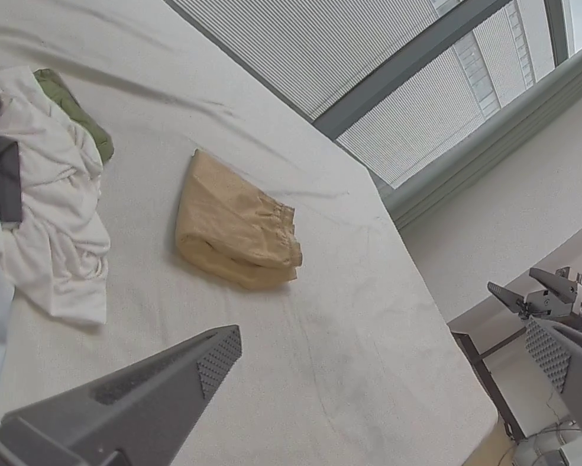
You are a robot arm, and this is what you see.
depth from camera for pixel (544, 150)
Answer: 161 cm.
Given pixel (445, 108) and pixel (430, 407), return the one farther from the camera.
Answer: Farther: pixel (445, 108)
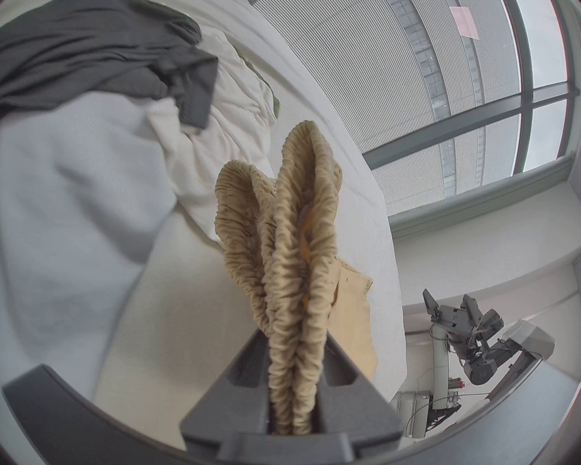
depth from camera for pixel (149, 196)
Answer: 10 cm.
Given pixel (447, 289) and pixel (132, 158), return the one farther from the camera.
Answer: Farther: pixel (447, 289)
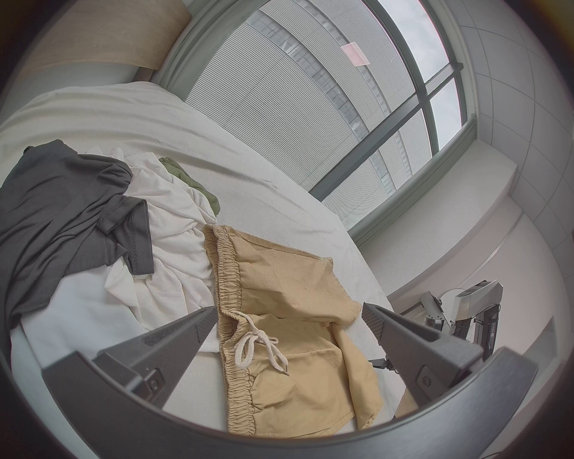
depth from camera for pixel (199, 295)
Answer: 17 cm.
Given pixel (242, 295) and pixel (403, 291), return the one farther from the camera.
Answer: Farther: pixel (403, 291)
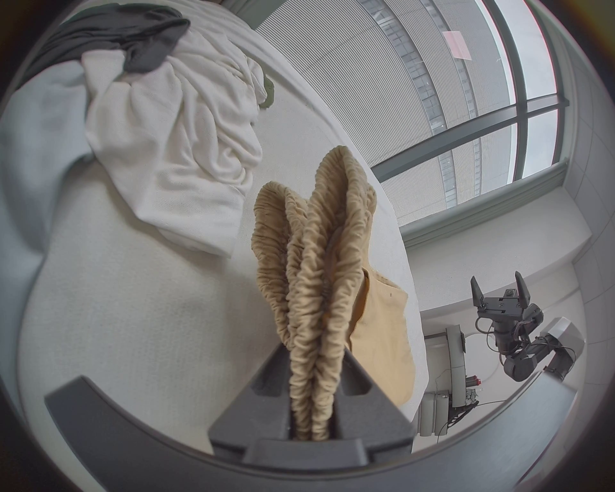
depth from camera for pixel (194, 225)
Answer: 9 cm.
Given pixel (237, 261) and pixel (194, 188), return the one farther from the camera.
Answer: Farther: pixel (237, 261)
